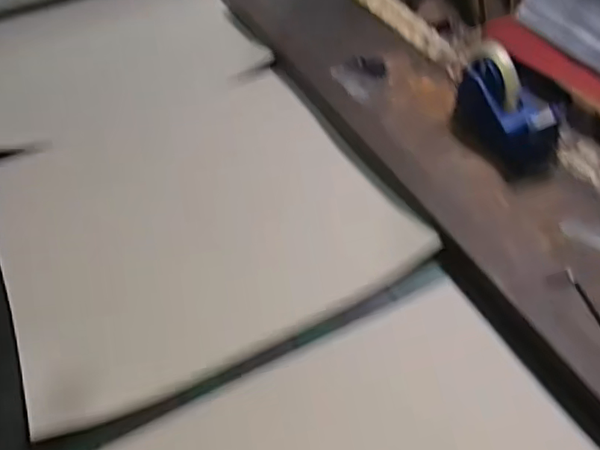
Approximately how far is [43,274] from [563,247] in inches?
23.75

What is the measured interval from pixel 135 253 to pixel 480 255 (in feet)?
1.375

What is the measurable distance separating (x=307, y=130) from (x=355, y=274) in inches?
10.17

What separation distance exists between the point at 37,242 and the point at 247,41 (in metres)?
0.457

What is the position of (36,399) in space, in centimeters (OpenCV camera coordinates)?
(-25.0, 16.7, 59.5)

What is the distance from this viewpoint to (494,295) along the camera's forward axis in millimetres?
590

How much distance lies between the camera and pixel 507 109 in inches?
29.48

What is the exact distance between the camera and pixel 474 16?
7.968ft

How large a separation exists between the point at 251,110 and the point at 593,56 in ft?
5.246

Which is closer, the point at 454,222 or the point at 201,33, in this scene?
the point at 454,222

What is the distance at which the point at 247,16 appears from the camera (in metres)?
1.059

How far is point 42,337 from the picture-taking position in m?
0.663

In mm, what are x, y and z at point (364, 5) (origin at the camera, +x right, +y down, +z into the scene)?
(118, -398, 1071)

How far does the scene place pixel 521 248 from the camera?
63.3cm

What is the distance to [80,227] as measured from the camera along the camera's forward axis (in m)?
0.780

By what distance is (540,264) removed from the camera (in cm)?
61.4

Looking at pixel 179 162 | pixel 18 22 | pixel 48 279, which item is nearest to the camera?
pixel 48 279

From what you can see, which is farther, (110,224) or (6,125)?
(6,125)

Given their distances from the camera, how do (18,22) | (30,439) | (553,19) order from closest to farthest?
(30,439)
(18,22)
(553,19)

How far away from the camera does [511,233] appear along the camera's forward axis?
25.97 inches

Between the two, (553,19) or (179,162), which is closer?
(179,162)

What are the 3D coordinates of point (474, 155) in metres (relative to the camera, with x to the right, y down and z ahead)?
(0.235, -0.094, 0.785)

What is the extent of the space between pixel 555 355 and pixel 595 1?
179.1cm
